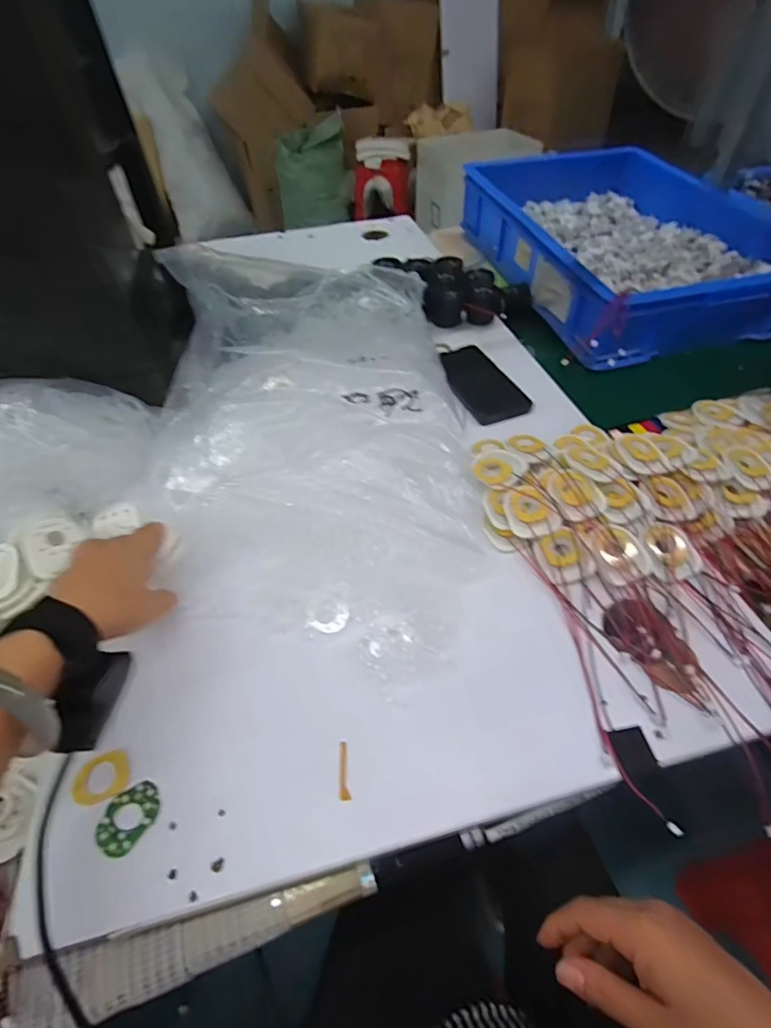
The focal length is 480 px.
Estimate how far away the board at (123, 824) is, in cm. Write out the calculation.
Edge pixels: (156, 785), (100, 851)
Real size parallel to the image plane ≈ 6.1 cm
Apparent size = sqrt((156 - 100)^2 + (851 - 785)^2) = 87 px
Distance = focal length * real size / apparent size = 480 * 6.1 / 87 = 33.7 cm
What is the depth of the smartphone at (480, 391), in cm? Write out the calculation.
Edge pixels: (444, 351), (511, 419)
Real size parallel to the image plane ≈ 13.2 cm
Apparent size = sqrt((511 - 444)^2 + (419 - 351)^2) = 95 px
Distance = focal length * real size / apparent size = 480 * 13.2 / 95 = 66.7 cm
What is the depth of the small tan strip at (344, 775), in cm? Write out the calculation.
Edge pixels: (341, 742), (345, 802)
Real size parallel to the image plane ≈ 4.5 cm
Apparent size = sqrt((345 - 341)^2 + (802 - 742)^2) = 60 px
Distance = focal length * real size / apparent size = 480 * 4.5 / 60 = 36.0 cm
